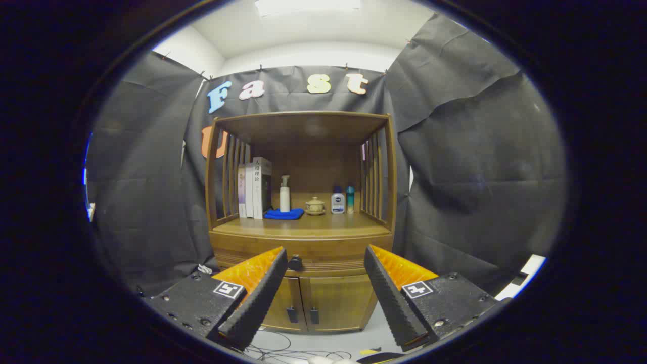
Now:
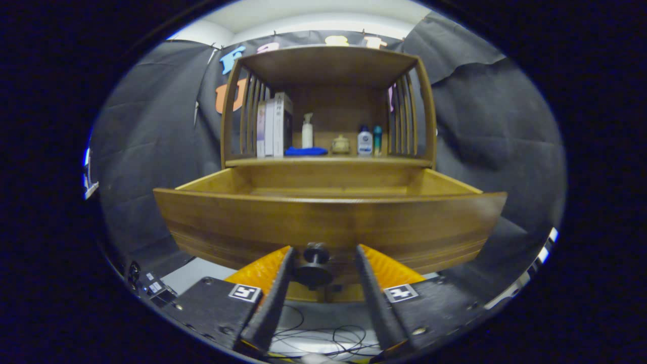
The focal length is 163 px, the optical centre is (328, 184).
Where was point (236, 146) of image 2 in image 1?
[219, 193]
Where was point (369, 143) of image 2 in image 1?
[341, 203]
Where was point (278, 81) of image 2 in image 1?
[257, 139]
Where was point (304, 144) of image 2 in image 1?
[282, 207]
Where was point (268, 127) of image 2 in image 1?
[248, 191]
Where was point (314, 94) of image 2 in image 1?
[290, 154]
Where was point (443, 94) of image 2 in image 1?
[420, 138]
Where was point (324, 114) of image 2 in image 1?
[302, 173]
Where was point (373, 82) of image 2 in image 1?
[347, 139]
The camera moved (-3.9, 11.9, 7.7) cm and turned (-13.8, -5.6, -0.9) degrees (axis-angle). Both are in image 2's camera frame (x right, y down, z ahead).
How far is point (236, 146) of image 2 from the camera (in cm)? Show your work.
Same point in image 1: (219, 193)
Lens distortion: too large to triangulate
Estimated depth ≈ 91.2 cm
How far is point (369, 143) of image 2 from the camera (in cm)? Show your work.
Same point in image 1: (341, 203)
Lens distortion: too large to triangulate
Estimated depth ≈ 64.2 cm
